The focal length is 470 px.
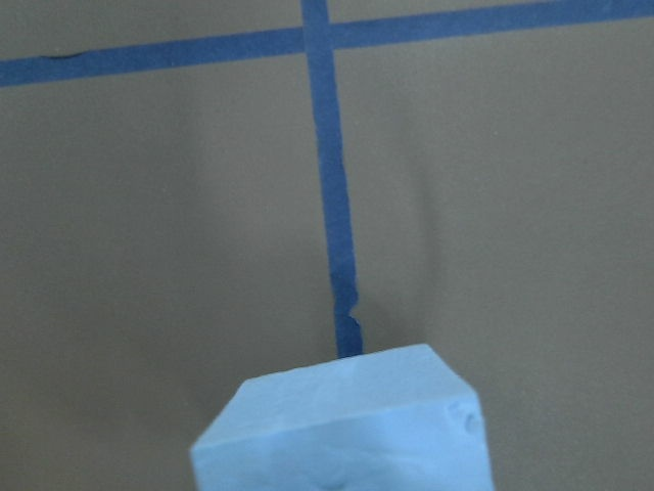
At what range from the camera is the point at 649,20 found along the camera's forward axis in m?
0.18

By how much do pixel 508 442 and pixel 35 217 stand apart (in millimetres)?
197

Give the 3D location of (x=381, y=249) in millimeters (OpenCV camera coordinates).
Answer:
(21, 1, 178)

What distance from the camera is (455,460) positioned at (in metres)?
0.11

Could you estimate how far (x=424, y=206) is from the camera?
0.583 ft

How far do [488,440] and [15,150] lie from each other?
20.9cm

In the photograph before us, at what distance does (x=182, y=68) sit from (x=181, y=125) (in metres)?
0.02

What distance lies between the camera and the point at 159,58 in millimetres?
178

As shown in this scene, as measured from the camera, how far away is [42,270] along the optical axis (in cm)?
17.9

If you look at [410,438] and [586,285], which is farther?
[586,285]

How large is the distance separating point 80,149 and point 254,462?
135 millimetres

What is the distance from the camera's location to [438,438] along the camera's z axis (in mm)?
109

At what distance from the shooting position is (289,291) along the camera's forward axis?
178 millimetres

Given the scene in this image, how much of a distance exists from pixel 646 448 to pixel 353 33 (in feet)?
0.63

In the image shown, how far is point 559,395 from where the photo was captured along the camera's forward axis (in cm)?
17.7

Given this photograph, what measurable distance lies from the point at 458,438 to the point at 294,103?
127mm

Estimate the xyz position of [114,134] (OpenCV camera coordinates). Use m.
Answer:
(-0.080, -0.043, 0.179)

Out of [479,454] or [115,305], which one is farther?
[115,305]

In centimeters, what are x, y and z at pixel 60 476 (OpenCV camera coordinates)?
(-10.1, 8.7, 17.9)

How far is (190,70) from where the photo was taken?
7.02 inches
